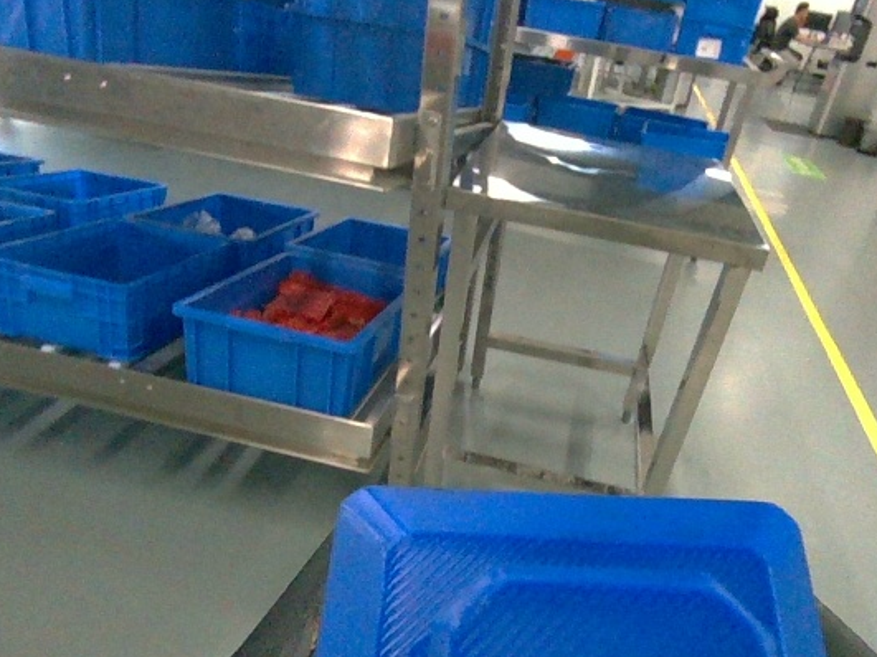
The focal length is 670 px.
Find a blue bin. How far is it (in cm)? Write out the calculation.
Pixel: (501, 623)
Opposite edges: (321, 623), (820, 623)
Apparent span = 820 - 321 = 499 px
True span ~ 5.0 cm
Depth = focal length * true span / apparent span = 670 * 5.0 / 499 = 6.7 cm
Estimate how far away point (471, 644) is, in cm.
6.4
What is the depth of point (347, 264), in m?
1.605
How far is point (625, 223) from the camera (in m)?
1.120
